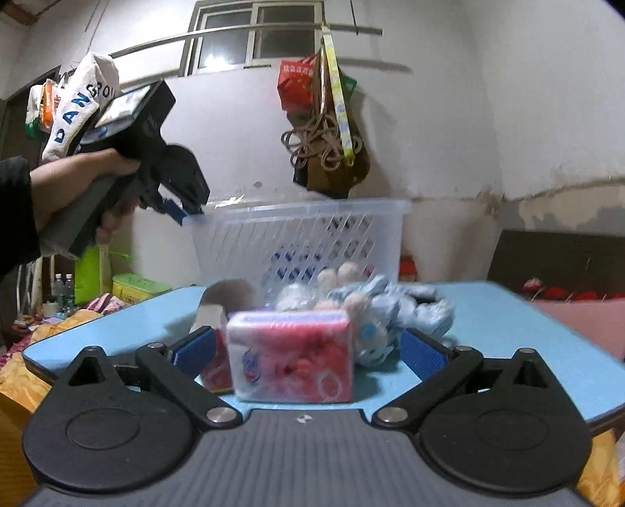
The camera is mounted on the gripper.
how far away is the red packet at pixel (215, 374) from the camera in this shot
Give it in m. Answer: The red packet at pixel (215, 374) sits about 0.168 metres away.
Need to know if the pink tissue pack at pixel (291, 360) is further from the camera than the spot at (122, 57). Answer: no
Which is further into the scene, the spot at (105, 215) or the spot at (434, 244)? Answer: The more distant is the spot at (434, 244).
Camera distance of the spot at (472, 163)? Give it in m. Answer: The spot at (472, 163) sits about 1.195 metres away.
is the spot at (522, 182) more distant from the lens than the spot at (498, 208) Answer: no
